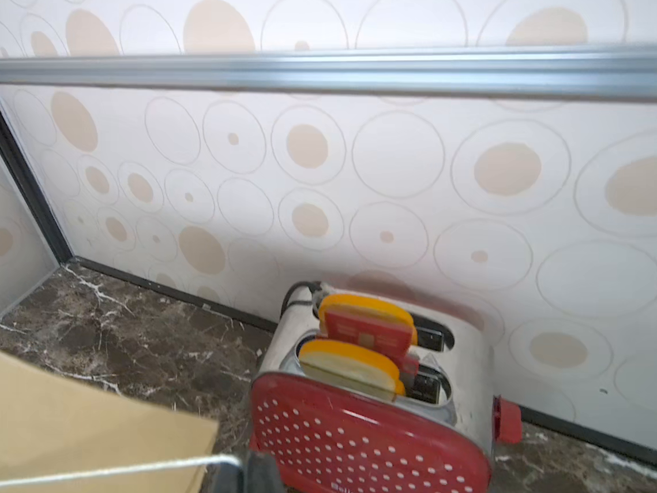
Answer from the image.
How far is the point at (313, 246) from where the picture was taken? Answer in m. ~0.61 m
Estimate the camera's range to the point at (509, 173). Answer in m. ~0.46 m
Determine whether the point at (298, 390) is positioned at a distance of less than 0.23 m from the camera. no
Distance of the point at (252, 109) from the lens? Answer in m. ~0.51 m
